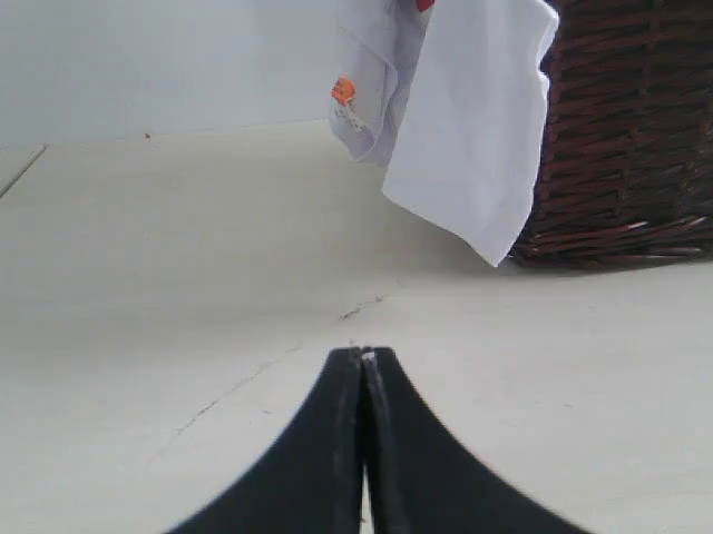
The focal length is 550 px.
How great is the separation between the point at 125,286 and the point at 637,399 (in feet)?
1.194

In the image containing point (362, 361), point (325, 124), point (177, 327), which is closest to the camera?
point (362, 361)

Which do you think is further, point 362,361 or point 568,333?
point 568,333

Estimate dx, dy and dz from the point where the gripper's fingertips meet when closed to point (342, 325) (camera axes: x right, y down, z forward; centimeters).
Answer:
(-1.0, 2.5, 25.5)

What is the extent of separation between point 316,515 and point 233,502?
1.0cm

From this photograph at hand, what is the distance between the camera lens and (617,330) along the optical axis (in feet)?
1.138

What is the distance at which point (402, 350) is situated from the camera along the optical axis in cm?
34.9

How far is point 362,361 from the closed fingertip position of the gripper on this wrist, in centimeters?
1.4

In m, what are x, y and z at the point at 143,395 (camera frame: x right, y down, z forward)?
(-0.131, 0.095, 0.342)

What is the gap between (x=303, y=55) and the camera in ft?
2.063

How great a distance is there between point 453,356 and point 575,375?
0.070m

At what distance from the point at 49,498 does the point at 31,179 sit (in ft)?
1.394

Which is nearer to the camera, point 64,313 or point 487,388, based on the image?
point 487,388

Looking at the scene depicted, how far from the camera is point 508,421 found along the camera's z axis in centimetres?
30.0

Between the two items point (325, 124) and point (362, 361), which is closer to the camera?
point (362, 361)

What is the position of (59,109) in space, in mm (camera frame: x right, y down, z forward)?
(-350, -158, 658)

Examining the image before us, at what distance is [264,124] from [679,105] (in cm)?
46.7

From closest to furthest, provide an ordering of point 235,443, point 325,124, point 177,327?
point 235,443
point 177,327
point 325,124

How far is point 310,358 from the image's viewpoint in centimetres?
35.2

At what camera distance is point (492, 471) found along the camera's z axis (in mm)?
278

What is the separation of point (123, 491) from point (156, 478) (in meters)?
0.017

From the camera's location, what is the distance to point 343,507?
0.063 metres

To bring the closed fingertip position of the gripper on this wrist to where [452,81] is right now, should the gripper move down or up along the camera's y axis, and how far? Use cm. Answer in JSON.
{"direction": "up", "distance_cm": 12.1}

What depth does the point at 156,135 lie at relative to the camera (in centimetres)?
67.7

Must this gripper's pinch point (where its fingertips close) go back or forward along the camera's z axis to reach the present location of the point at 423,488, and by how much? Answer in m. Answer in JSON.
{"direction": "back", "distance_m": 0.052}

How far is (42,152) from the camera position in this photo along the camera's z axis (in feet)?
2.177

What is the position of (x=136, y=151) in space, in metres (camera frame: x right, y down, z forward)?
(-0.254, -0.106, 0.644)
